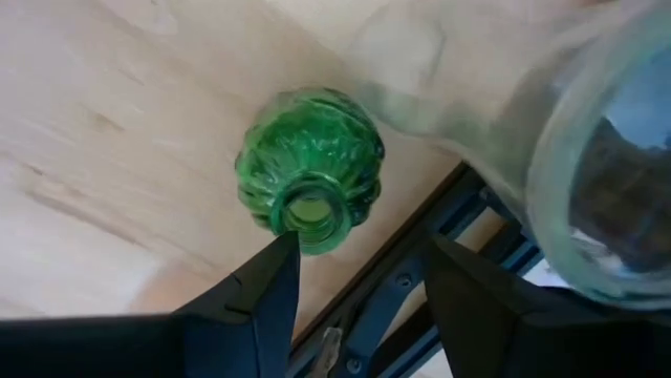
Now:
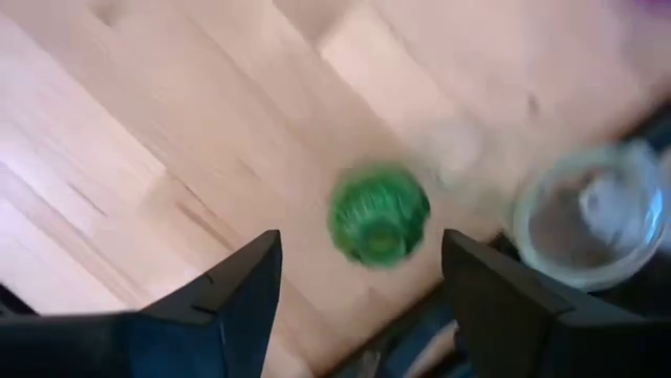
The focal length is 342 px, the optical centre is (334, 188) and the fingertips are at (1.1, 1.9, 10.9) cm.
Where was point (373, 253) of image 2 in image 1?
[301, 224]
